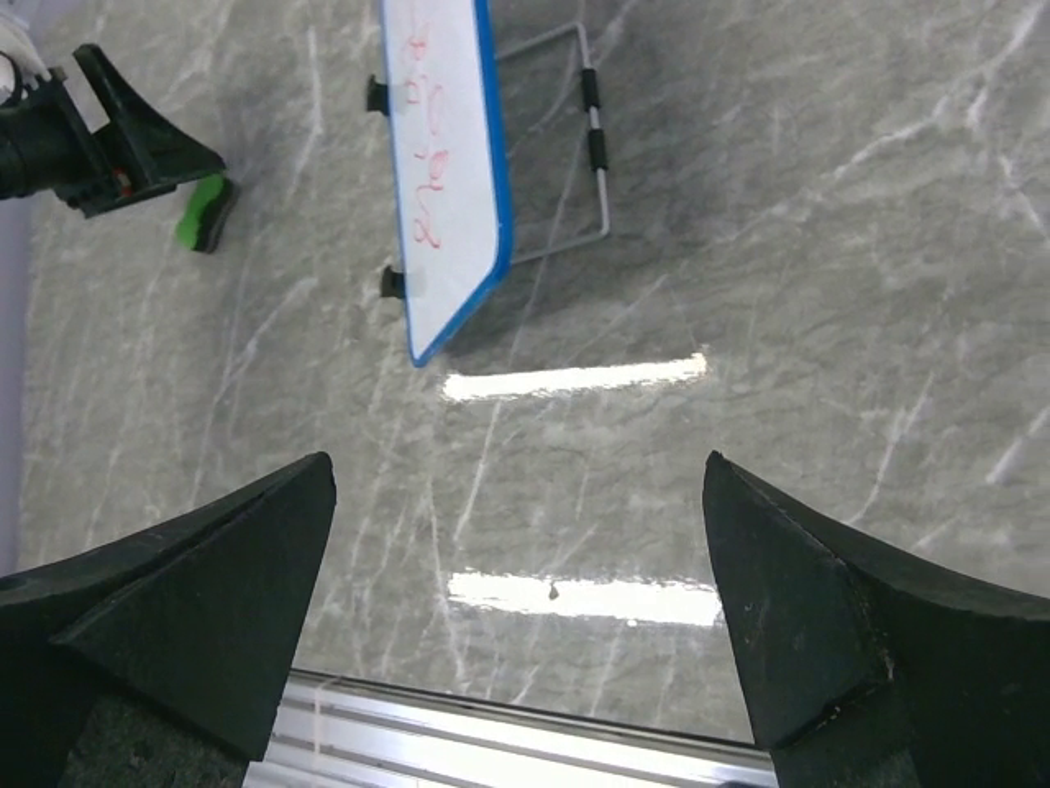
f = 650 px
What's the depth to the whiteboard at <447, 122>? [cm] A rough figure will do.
33

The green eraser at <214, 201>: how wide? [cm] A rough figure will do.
3

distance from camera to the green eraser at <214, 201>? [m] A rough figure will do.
0.57

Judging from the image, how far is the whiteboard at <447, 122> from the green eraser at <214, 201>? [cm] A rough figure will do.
35

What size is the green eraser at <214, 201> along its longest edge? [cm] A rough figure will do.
7

